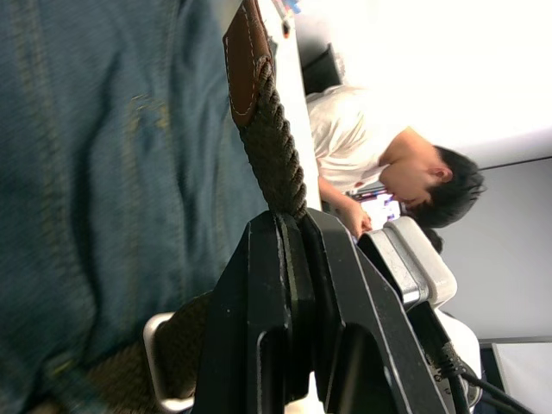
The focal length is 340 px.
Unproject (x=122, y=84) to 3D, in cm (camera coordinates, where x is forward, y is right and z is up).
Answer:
(17.6, -7.9, 6.3)

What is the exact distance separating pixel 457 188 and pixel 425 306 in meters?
0.877

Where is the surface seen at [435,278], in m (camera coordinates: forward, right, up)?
(0.155, 0.074, -0.034)

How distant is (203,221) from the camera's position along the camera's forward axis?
0.230m

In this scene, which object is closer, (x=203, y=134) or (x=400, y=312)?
(x=400, y=312)

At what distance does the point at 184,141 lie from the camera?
0.737ft

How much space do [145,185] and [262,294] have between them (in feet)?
0.451

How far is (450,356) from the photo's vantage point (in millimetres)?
160

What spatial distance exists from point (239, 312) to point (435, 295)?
12.5cm

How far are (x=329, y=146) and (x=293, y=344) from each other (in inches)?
36.14

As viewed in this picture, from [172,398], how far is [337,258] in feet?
0.409

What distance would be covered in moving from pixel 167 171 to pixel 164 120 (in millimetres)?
33

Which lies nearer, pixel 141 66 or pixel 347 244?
pixel 347 244

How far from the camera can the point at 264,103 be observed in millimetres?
87

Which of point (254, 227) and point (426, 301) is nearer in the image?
point (254, 227)

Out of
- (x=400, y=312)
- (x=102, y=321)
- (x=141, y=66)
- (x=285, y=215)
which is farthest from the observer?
(x=141, y=66)

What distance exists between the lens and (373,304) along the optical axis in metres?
0.061

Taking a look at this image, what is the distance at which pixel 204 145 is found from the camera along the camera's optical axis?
248 mm

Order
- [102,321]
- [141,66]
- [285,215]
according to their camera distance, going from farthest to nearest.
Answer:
[141,66], [102,321], [285,215]

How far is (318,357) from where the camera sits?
0.063m

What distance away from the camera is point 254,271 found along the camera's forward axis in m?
0.065

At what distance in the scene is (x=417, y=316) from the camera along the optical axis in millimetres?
163

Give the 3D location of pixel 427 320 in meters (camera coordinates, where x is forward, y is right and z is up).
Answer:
(0.160, 0.072, -0.055)
